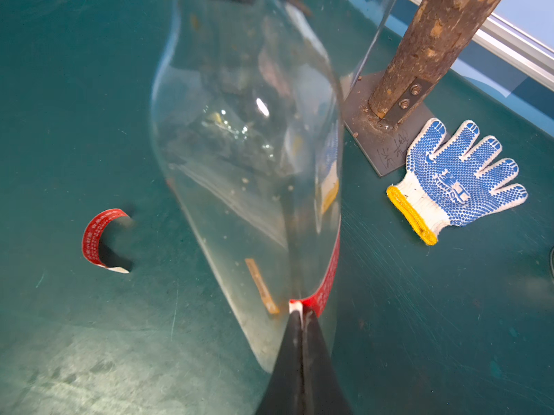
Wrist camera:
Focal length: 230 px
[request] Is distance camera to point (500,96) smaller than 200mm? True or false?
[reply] False
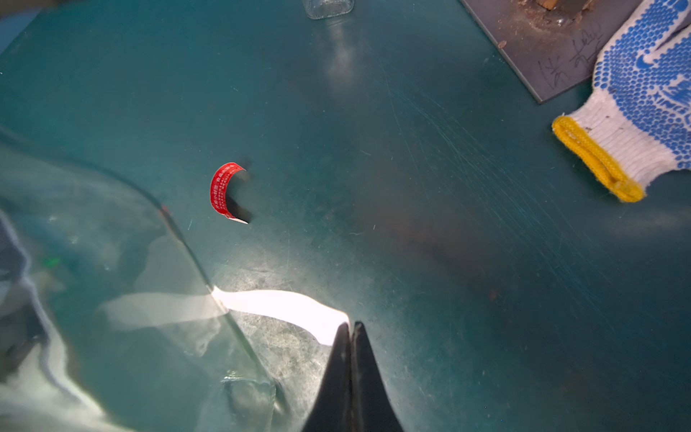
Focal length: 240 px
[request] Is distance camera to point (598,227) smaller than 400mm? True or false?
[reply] True
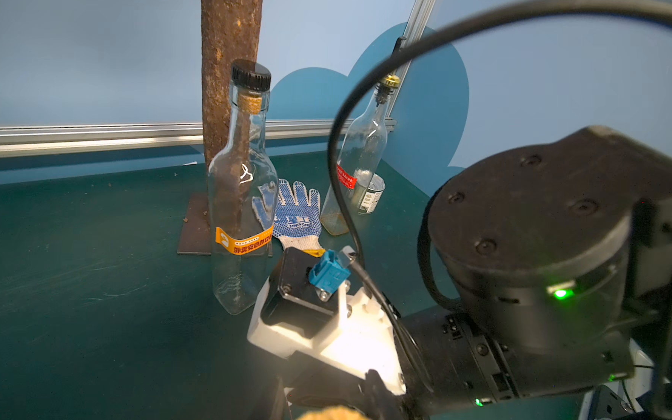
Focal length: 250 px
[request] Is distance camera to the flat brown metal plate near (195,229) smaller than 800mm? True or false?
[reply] True
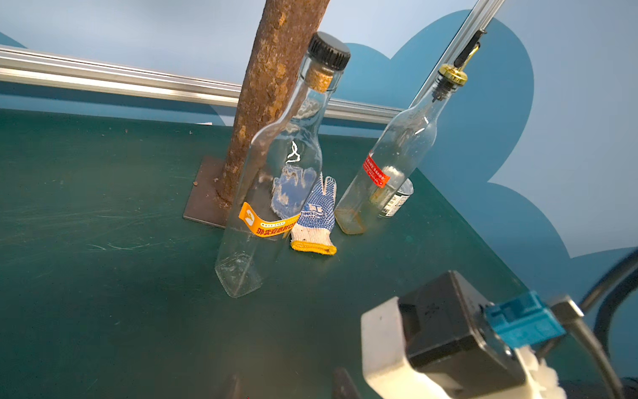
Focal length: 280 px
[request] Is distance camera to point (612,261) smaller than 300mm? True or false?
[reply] False
